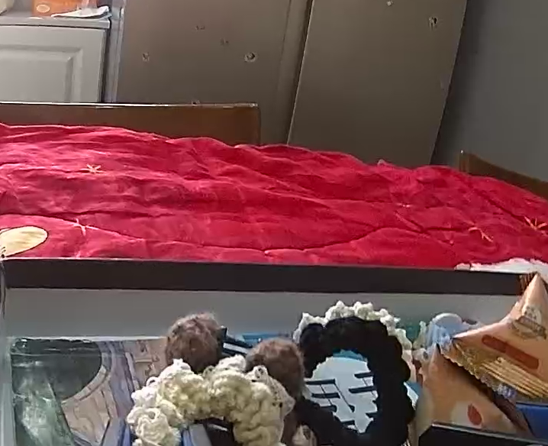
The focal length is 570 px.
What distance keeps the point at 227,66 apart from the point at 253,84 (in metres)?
0.080

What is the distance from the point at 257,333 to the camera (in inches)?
10.51

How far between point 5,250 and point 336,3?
1.254 metres

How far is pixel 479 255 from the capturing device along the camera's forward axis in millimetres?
455

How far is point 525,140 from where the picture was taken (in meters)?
1.369

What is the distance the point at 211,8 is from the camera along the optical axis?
1.286m

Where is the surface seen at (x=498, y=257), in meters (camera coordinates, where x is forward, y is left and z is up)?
(0.457, -0.192, -0.024)

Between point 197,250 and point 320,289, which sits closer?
point 320,289

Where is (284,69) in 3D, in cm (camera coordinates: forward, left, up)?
(139.9, -3.6, 38.6)

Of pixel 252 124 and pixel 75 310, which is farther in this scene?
pixel 252 124

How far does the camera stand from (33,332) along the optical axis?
0.223 m

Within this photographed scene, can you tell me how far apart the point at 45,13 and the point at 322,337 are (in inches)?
67.00

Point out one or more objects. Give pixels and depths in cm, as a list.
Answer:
- cream crocheted scrunchie (201, 402): 15.3 cm

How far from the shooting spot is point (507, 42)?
1.421 m

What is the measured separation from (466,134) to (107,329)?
1.513m

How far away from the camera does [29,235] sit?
323mm

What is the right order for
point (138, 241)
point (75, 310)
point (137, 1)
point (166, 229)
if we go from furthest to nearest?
point (137, 1) > point (166, 229) > point (138, 241) > point (75, 310)

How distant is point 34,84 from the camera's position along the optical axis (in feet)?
5.060
